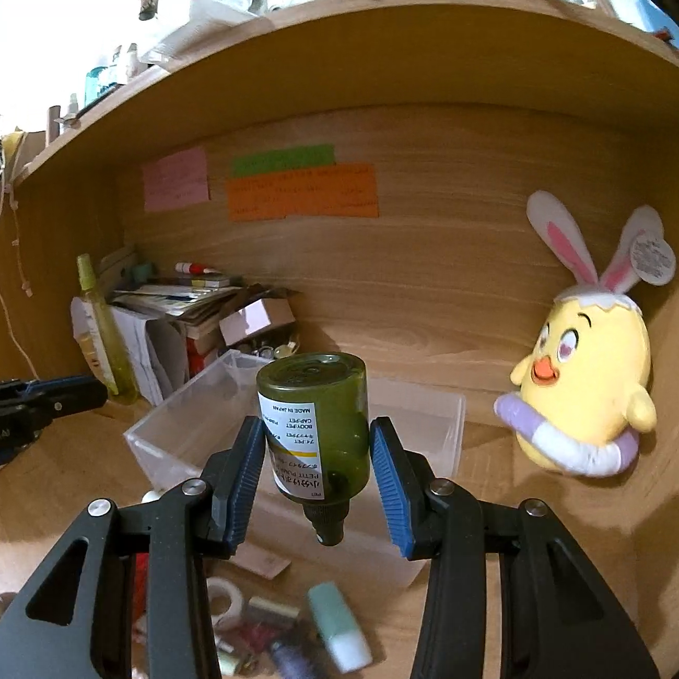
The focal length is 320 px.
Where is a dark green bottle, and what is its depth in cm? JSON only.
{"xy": [313, 397], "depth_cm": 9.9}
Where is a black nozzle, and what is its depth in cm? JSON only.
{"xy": [327, 517], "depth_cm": 11.3}
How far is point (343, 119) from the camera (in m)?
0.303
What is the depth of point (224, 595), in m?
0.176
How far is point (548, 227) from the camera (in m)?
0.250
